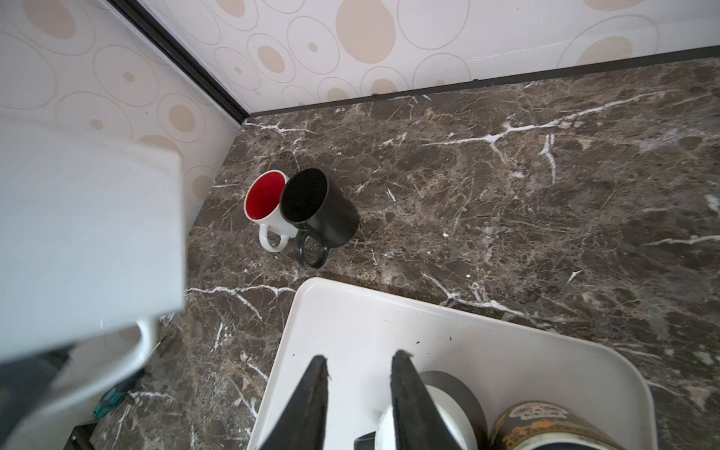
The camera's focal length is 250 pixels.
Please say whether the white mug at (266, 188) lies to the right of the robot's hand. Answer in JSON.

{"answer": false}

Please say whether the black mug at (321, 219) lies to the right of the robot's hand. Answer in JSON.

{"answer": false}

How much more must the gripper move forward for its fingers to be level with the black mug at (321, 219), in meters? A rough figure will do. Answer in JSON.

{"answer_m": 0.23}

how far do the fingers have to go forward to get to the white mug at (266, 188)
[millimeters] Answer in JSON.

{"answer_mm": 350}

